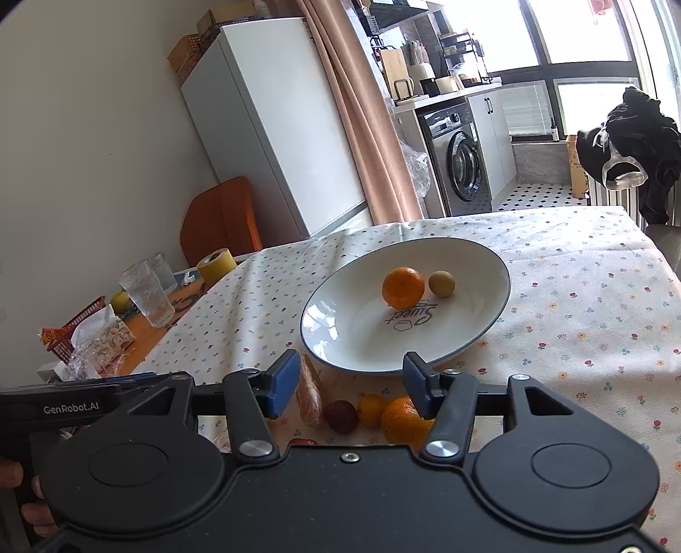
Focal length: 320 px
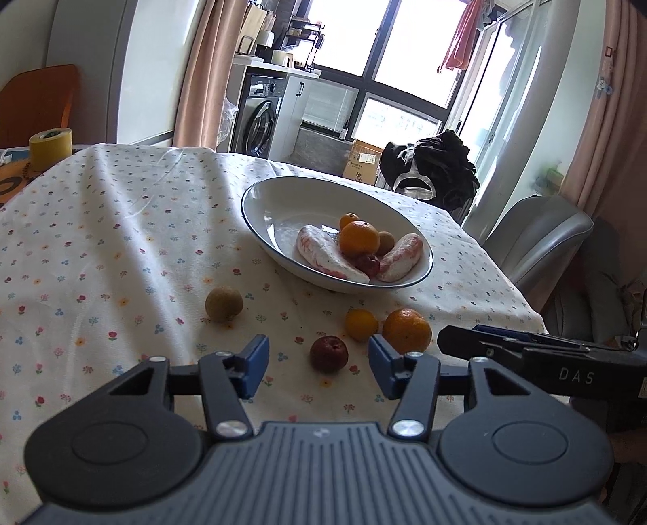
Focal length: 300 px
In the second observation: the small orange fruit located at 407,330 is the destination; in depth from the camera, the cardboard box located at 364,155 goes closer
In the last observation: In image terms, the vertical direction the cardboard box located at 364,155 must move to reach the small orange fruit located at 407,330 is down.
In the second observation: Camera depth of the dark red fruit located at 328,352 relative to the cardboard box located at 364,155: closer.
